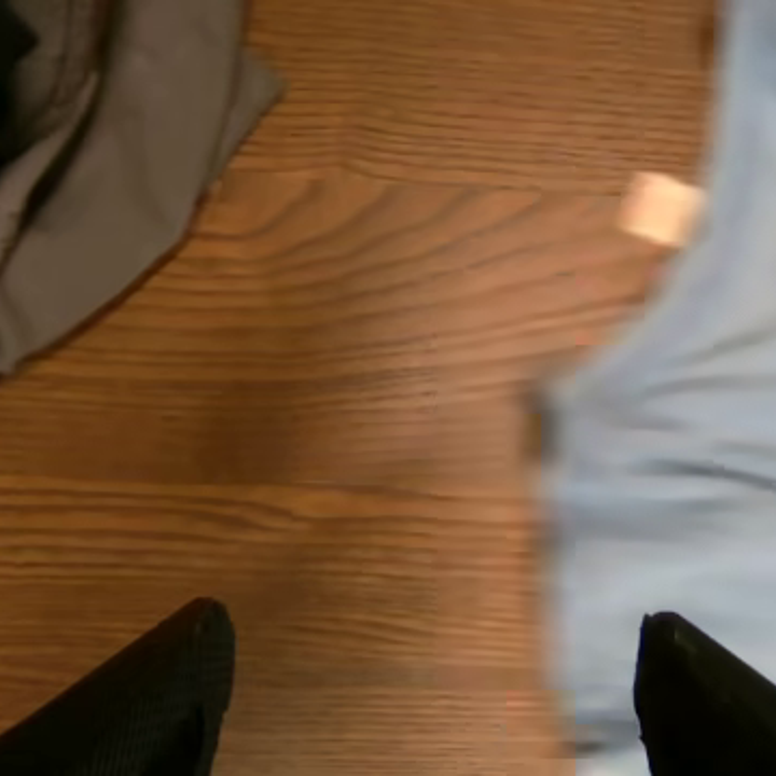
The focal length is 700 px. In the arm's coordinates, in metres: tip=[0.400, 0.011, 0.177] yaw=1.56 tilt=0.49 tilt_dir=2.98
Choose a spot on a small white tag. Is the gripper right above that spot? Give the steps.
Small white tag: at (664, 208)
Where the gripper would land: (400, 486)
Error right in the picture ≈ 0.108 m
Error up in the picture ≈ 0.114 m
Picture right, in the arm's axes = (cos(yaw), sin(yaw)) = (cos(1.56), sin(1.56)) = (0.011, 1.000)
Picture up, in the arm's axes = (-sin(yaw), cos(yaw)) = (-1.000, 0.011)
Move = error right × picture right + error up × picture up = 0.108 × (0.011, 1.000) + 0.114 × (-1.000, 0.011) = (-0.113, 0.109) m
Target = tip + move = (0.400, 0.011) + (-0.113, 0.109) = (0.287, 0.120) m
Length of the move = √((-0.113)² + 0.109²) = 0.157 m
Lined up (within 0.02 m)? 0.157 ≥ 0.02, so no
